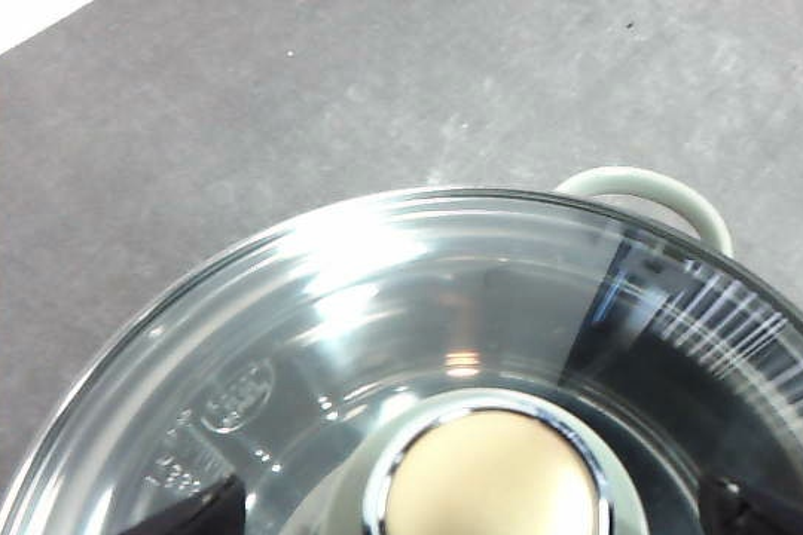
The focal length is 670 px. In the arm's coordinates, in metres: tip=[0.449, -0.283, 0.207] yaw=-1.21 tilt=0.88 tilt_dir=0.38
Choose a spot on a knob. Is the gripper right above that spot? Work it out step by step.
Knob: at (491, 526)
Going straight down, the gripper lands at: (473, 494)
Error right in the image ≈ 0.003 m
Error up in the image ≈ -0.009 m
Image right, in the arm's axes = (cos(yaw), sin(yaw)) = (cos(-1.21), sin(-1.21)) = (0.353, -0.936)
Image up, in the arm's axes = (-sin(yaw), cos(yaw)) = (0.936, 0.353)
Move = error right × image right + error up × image up = 0.003 × (0.353, -0.936) + (-0.009) × (0.936, 0.353) = (-0.007, -0.006) m
Goal = tip + move = (0.449, -0.283) + (-0.007, -0.006) = (0.442, -0.289) m
Distance to move = √((-0.007)² + (-0.006)²) = 0.009 m
Lined up (within 0.02 m)? 0.009 < 0.02, so yes
